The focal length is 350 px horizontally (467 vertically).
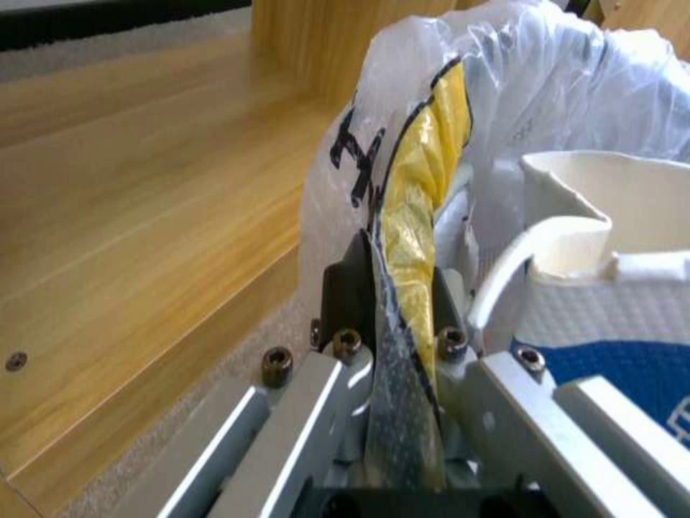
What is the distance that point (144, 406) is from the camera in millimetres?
341

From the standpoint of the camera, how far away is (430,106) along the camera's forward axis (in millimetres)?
128

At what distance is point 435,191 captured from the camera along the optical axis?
0.426 ft

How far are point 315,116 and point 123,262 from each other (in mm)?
369

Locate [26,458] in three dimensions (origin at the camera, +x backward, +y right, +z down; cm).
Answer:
(-26.3, -24.1, 11.1)

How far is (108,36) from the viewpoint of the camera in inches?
28.25

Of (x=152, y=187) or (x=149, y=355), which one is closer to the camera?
(x=149, y=355)

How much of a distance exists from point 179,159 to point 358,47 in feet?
1.034

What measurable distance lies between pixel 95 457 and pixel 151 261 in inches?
5.90

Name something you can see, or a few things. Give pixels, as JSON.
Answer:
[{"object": "yellow wrapper", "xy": [424, 215]}]

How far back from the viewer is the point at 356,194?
14.9 cm

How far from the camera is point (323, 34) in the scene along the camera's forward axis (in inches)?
24.42

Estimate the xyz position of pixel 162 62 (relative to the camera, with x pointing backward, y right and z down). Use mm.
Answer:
(-591, -308, -253)

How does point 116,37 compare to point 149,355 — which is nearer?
point 149,355

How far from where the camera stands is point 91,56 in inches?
25.94

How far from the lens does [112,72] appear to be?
54.2 cm

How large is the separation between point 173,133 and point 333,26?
296mm

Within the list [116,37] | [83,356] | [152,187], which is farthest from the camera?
[116,37]
